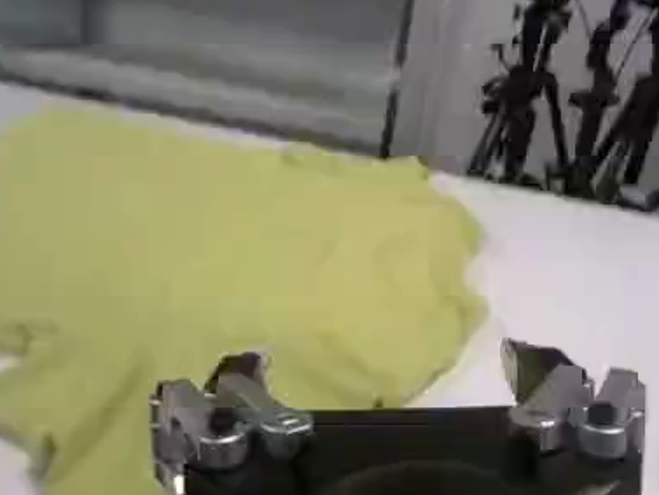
**Question:** What's the distance between the T-shirt seen at (165,273) and pixel (235,154)? Give it in millimetres.
**Answer:** 204 mm

**Question:** When you look at this photo, can you tell me which of the two, pixel (261,312) or pixel (289,193), is positioned farther away from the camera that took it?
**Answer:** pixel (289,193)

**Question:** From where the camera is, is pixel (9,116) the more distant one compared to the T-shirt seen at (165,273)?
**Answer:** yes

**Question:** Which has the larger distance to the camera, pixel (116,135) or pixel (455,53)?
**Answer:** pixel (455,53)

**Question:** What's the camera depth reading for pixel (303,184)? Give it in millimetres.
**Answer:** 474 mm

**Question:** How far off is pixel (235,154) from whoever took this picture? Give it in millimetres.
**Answer:** 521 mm

